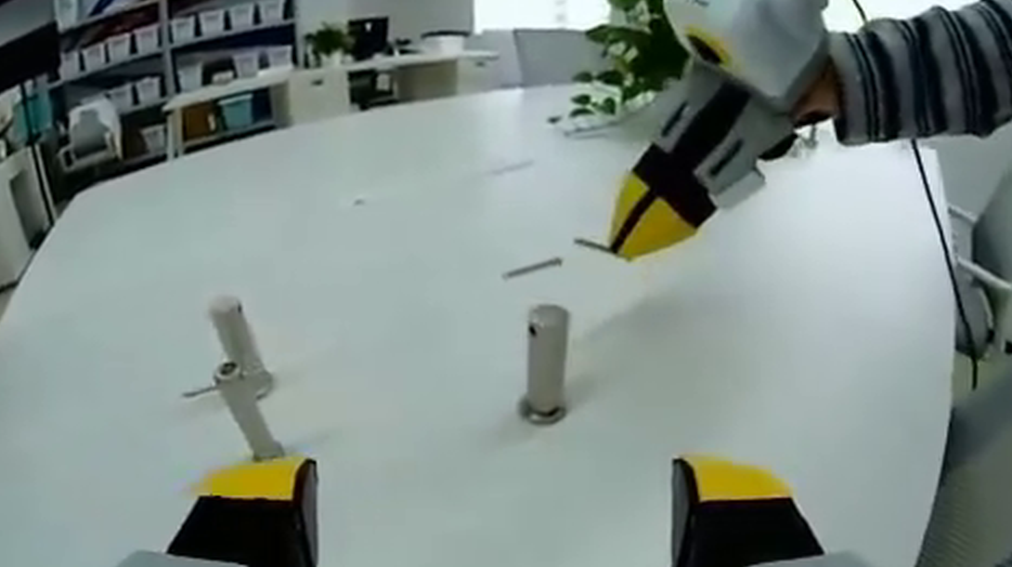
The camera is 19.1 cm above the tabletop.
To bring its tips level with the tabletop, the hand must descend 8.3 cm.
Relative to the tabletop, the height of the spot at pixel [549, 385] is 2.4 cm.
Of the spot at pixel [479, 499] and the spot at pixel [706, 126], the spot at pixel [706, 126] is higher.
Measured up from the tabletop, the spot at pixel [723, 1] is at 21.2 cm.
